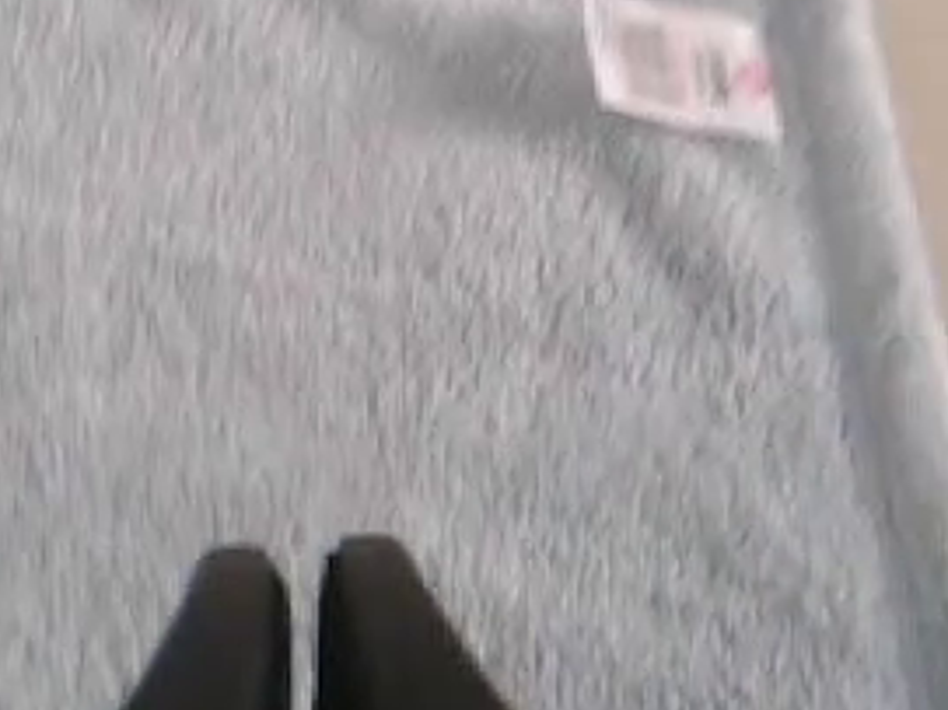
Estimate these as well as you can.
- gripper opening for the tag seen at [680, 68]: 4 centimetres.
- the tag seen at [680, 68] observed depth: 38 centimetres.
